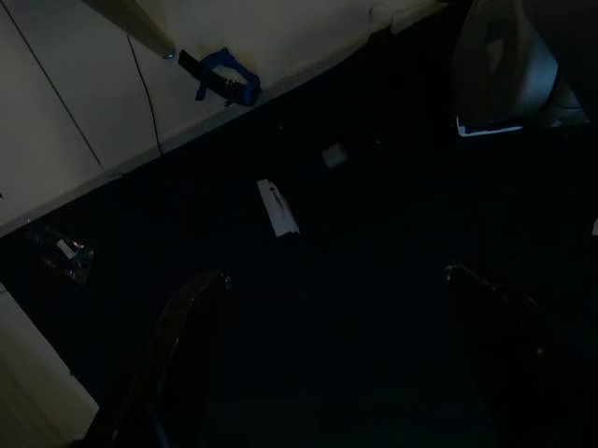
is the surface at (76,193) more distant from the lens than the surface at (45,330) Nope.
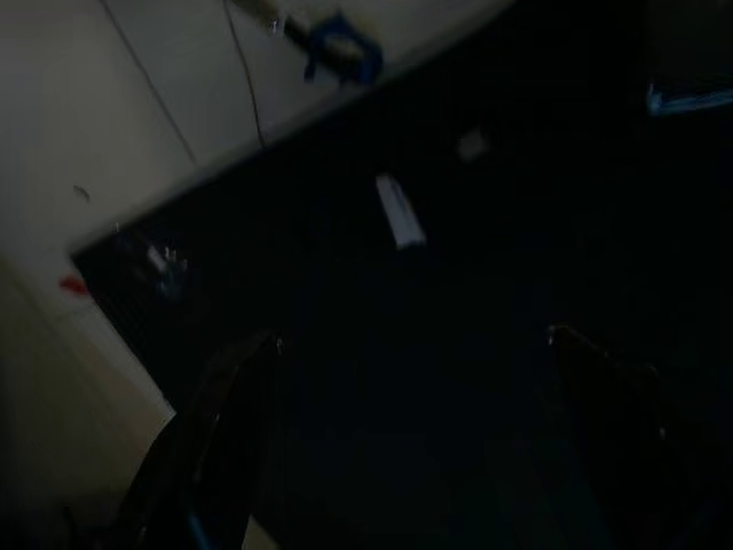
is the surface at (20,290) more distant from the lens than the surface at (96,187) Yep.
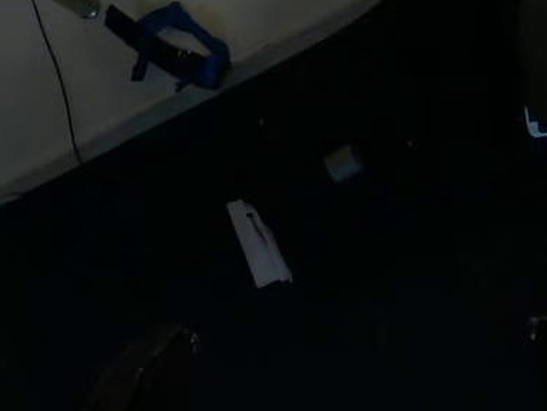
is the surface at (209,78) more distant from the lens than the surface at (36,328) Nope.
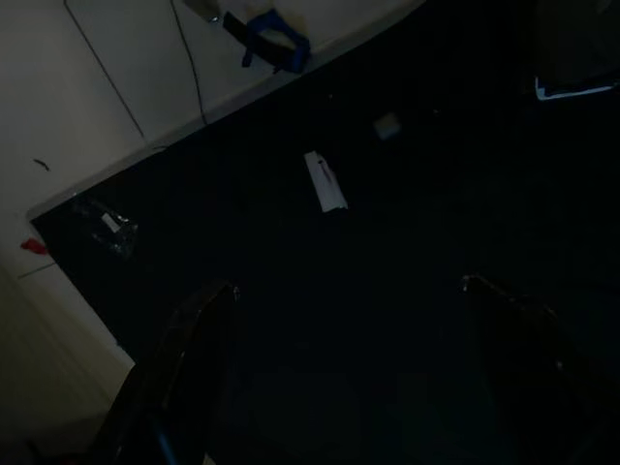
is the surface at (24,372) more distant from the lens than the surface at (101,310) Yep.
